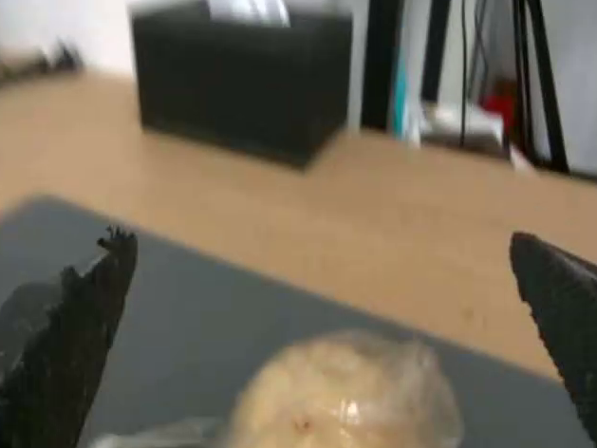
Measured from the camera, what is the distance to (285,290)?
300 mm

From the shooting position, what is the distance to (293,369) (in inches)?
6.45

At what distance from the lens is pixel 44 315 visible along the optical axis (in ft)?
0.274

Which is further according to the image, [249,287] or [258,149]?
[258,149]

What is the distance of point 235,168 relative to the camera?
17.14 inches

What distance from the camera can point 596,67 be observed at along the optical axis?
2.408 m

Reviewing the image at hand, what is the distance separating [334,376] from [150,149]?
357 millimetres

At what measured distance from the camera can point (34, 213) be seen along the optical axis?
0.361 metres

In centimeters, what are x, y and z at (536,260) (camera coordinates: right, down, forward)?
(6.0, 0.7, 11.6)

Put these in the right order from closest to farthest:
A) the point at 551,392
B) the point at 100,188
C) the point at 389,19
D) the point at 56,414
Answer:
the point at 56,414 → the point at 551,392 → the point at 100,188 → the point at 389,19

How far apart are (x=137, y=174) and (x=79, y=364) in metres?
0.351

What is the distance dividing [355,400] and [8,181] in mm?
376

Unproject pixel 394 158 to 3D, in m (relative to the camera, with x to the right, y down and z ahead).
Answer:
(0.096, -0.049, 0.466)

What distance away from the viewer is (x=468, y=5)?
1.548 meters

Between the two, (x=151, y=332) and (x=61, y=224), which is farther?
(x=61, y=224)

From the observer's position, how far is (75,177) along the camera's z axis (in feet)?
1.354

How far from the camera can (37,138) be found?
475 millimetres

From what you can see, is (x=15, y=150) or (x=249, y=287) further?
(x=15, y=150)

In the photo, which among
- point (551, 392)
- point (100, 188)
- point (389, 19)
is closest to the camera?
point (551, 392)

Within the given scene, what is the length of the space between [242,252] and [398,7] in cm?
41.1

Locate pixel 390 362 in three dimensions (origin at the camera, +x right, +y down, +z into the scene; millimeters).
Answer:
(34, 38, 171)

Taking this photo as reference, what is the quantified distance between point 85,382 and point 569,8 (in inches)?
110.81

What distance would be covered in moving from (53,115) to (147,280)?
31.1cm
